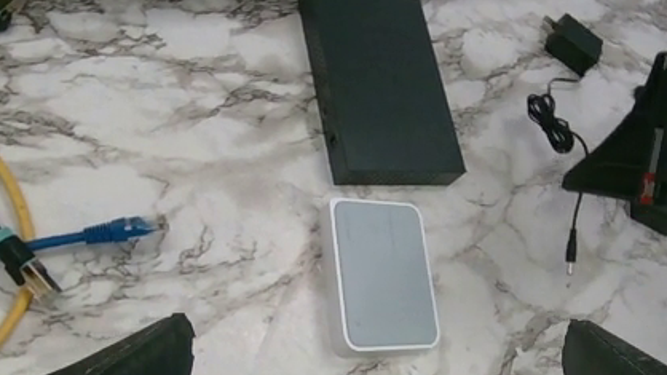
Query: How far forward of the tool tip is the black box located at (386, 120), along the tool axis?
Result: 29 cm
